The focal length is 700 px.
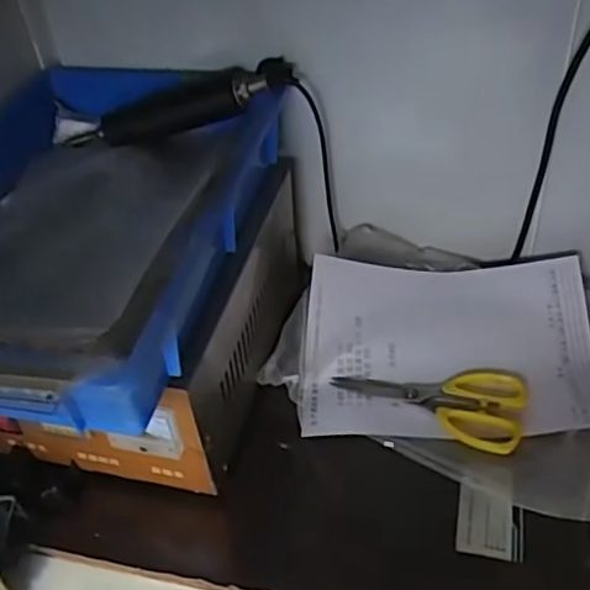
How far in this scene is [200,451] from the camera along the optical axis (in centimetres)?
56.4

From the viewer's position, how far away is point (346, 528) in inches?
25.71

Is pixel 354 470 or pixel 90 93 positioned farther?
pixel 90 93

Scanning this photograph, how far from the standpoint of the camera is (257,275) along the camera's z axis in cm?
75.8

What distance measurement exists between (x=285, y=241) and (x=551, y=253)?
29.9 cm

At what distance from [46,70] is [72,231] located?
0.219 meters

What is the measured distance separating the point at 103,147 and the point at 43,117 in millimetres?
77

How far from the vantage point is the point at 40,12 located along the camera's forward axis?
69.2 centimetres

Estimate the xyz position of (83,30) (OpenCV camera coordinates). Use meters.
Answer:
(-0.211, -0.264, 0.700)

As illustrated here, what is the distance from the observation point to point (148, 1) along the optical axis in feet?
2.183

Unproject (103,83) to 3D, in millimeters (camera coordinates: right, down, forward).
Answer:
(-201, -221, 733)

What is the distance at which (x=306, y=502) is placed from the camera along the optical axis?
25.95 inches

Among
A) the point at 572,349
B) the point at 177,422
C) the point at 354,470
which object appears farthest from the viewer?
the point at 572,349

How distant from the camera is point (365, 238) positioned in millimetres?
803

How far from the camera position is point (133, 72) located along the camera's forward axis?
727 millimetres

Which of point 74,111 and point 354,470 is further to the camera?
point 74,111

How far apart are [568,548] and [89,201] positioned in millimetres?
509

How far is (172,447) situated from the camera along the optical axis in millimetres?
560

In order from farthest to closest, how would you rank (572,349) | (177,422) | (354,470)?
(572,349) → (354,470) → (177,422)

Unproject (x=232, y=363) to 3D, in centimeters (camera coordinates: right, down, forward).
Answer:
(-6.7, 7.4, 74.8)

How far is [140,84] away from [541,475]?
546 mm

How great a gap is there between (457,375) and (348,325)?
0.122 m

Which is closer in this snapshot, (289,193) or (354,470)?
(354,470)
